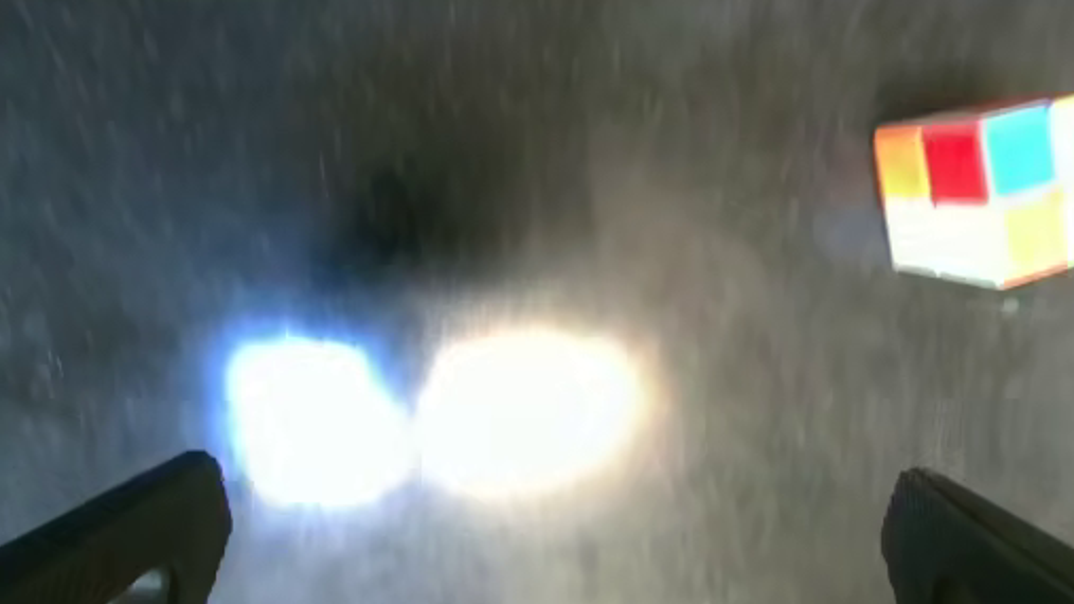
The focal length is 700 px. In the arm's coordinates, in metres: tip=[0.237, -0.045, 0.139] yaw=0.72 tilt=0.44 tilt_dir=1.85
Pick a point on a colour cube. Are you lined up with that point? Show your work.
Colour cube: pixel (1005, 181)
Going straight down, the gripper lands at: (480, 310)
Offset right in the image: about 0.152 m
Offset up in the image: about 0.046 m
Image right, in the arm's axes = (cos(yaw), sin(yaw)) = (cos(0.72), sin(0.72)) = (0.752, 0.659)
Image up, in the arm's axes = (-sin(yaw), cos(yaw)) = (-0.659, 0.752)
Move = offset right * image right + offset up * image up = 0.152 * (0.752, 0.659) + 0.046 * (-0.659, 0.752) = (0.084, 0.135) m
Goal = tip + move = (0.237, -0.045) + (0.084, 0.135) = (0.321, 0.090) m
Length of the move = sqrt(0.084^2 + 0.135^2) = 0.159 m
Lined up (within 0.02 m)? 0.159 >= 0.02, so no
